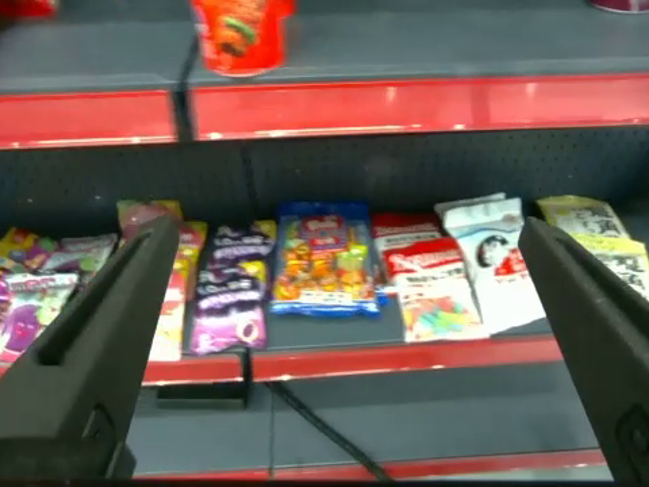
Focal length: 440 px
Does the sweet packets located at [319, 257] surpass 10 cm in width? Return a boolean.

True

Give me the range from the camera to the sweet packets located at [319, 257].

702 mm

